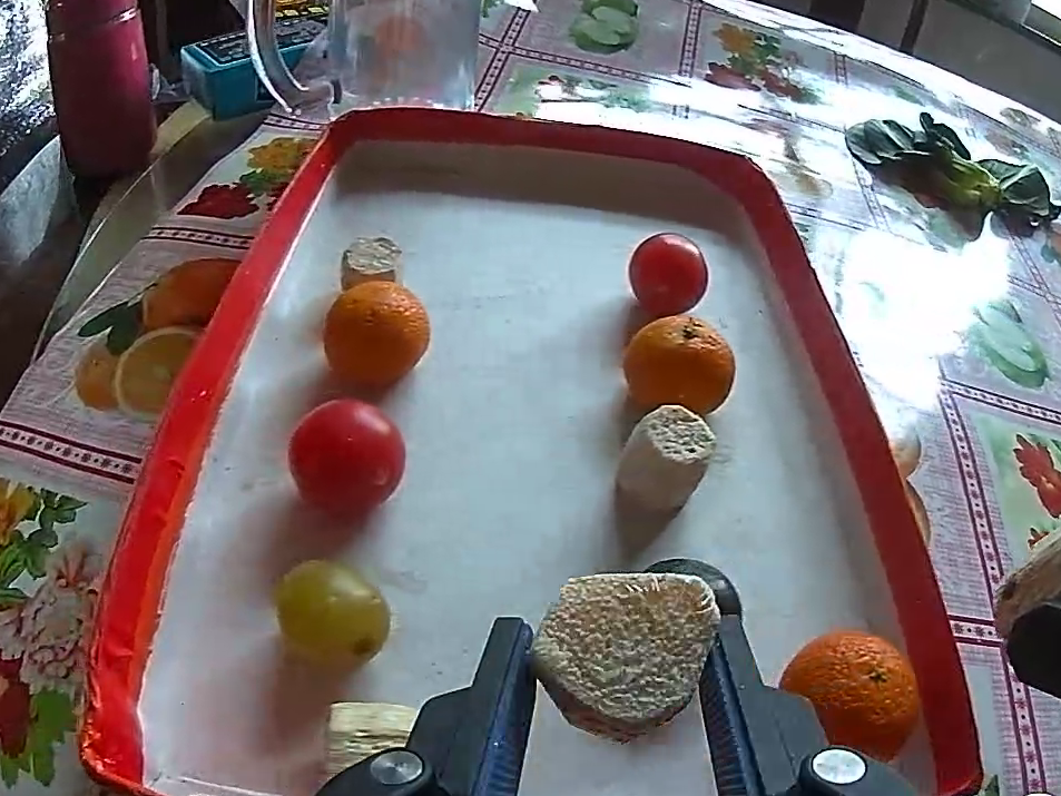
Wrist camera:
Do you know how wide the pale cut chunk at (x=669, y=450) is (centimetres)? 2.3 cm
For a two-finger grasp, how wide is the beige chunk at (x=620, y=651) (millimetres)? 26 mm
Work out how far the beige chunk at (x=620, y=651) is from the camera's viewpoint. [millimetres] 103 mm
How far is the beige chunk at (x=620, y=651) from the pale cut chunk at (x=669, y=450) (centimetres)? 8.8 cm
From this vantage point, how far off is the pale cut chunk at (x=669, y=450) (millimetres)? 183 mm
